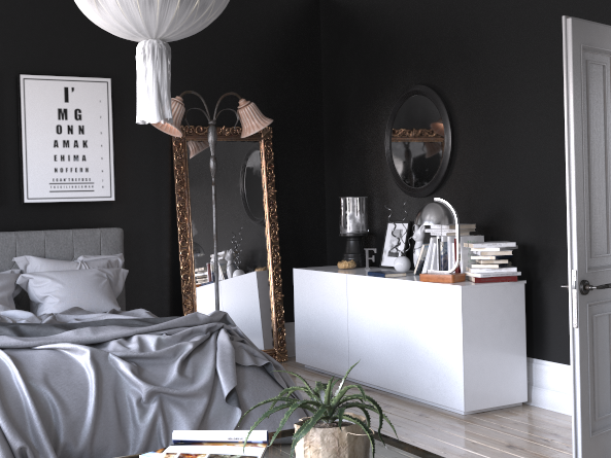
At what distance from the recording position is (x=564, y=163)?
6.08 metres

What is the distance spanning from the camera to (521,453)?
521 cm

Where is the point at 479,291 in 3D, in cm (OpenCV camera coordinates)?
(117, 42, 613)

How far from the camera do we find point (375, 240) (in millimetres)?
8155

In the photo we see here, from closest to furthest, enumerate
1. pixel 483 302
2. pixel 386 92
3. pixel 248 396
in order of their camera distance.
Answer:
pixel 248 396 → pixel 483 302 → pixel 386 92

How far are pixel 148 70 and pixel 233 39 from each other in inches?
171

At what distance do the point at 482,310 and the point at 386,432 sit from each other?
1.07 m

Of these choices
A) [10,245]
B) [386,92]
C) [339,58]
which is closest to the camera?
[10,245]

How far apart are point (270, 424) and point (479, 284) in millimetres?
1755

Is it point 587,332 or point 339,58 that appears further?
point 339,58

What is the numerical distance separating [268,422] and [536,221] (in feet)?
7.82

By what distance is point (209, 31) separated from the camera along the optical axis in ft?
27.3

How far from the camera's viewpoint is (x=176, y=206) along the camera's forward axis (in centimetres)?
811

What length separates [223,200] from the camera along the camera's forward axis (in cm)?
831

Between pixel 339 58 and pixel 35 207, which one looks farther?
pixel 339 58

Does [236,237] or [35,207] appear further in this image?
[236,237]

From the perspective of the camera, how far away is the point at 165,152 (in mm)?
8135

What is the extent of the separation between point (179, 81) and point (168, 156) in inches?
27.0

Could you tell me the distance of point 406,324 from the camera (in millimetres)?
6631

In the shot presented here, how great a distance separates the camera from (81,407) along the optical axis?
4960mm

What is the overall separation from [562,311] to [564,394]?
0.56 metres

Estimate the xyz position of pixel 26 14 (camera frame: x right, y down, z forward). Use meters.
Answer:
(-2.30, -1.77, 7.55)

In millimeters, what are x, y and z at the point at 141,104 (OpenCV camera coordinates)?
(-761, -580, 4249)
